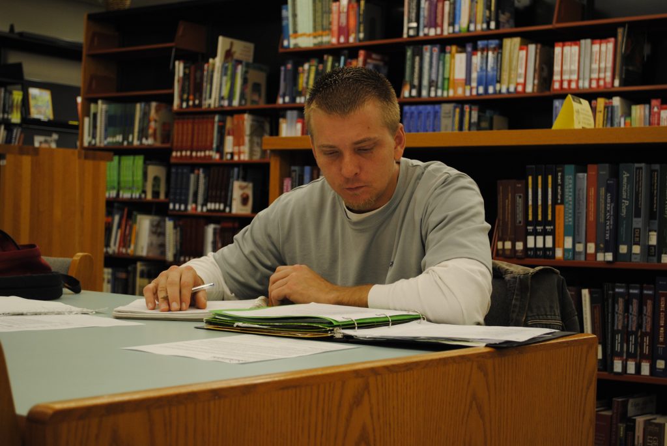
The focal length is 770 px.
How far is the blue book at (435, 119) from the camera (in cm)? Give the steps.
Endpoints: (435, 104), (435, 131)
Actual span ≈ 15.3 cm
Span in pixels = 131 − 104 = 27 px
Distance from the camera = focal length × actual span / span in pixels = 770 × 15.3 / 27 = 436.3 cm
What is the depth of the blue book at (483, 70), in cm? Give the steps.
Endpoints: (483, 40), (481, 94)
Actual span ≈ 30.1 cm
Span in pixels = √((483 − 481)² + (94 − 40)²) = 54 px
Distance from the camera = focal length × actual span / span in pixels = 770 × 30.1 / 54 = 429.2 cm
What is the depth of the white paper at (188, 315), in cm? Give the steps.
Endpoints: (115, 308), (264, 306)
Actual span ≈ 26.2 cm
Span in pixels = √((264 − 115)² + (308 − 306)²) = 149 px
Distance from the camera = focal length × actual span / span in pixels = 770 × 26.2 / 149 = 135.4 cm
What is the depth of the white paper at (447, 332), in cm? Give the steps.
Endpoints: (341, 330), (527, 340)
Actual span ≈ 24.9 cm
Span in pixels = √((527 − 341)² + (340 − 330)²) = 186 px
Distance from the camera = focal length × actual span / span in pixels = 770 × 24.9 / 186 = 103.1 cm
